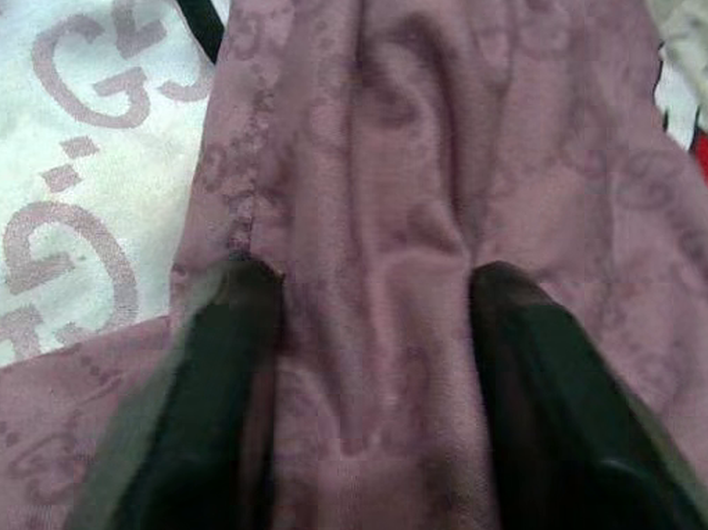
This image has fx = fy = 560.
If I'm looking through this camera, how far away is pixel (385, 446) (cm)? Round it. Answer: 8
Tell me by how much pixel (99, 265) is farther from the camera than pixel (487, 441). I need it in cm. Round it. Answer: 2
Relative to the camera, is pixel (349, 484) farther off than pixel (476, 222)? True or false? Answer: False
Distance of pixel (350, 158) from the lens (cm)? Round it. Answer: 11
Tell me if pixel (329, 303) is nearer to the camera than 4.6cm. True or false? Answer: False
